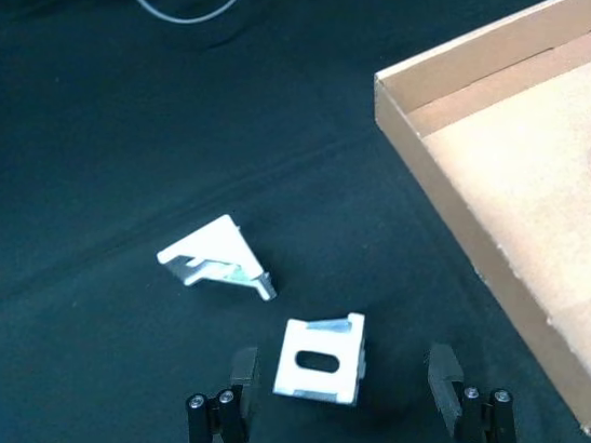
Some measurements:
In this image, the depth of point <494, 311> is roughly 0.208 metres.
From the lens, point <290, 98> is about 0.288 metres away.
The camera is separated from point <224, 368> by 0.217 metres.
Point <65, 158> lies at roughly 0.293 metres from the camera.
